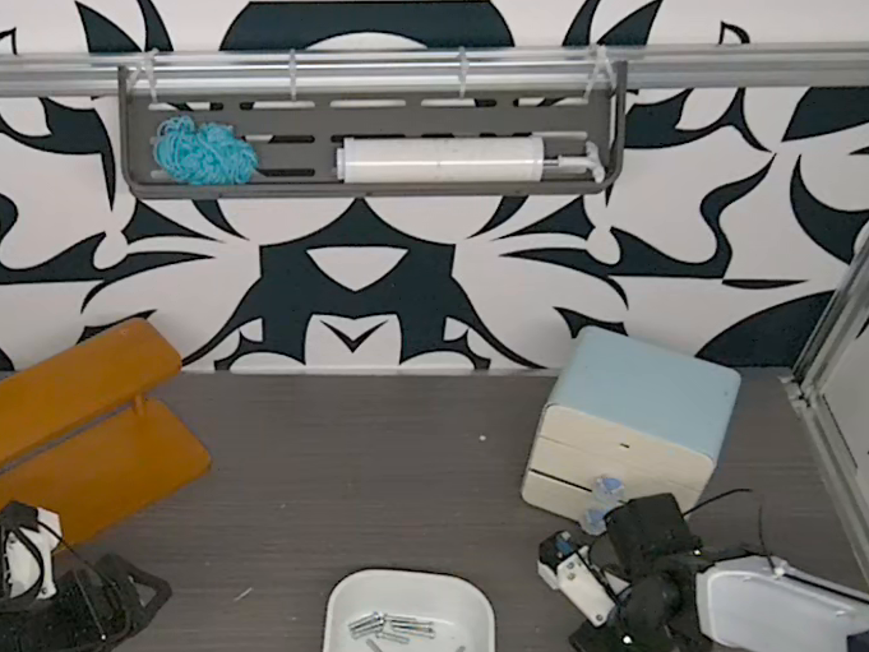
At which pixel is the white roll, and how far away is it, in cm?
(361, 160), 91.6 cm
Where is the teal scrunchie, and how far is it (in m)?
(207, 153), 0.919 m
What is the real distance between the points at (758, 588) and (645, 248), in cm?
59.5
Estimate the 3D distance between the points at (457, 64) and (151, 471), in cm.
54.6
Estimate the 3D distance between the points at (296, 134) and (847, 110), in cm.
57.6
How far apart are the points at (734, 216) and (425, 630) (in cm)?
59.1
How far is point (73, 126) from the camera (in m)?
0.999
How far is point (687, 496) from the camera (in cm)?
98.2
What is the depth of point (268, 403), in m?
1.214
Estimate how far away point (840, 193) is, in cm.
106.3
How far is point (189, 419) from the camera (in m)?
1.167
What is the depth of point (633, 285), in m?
1.168
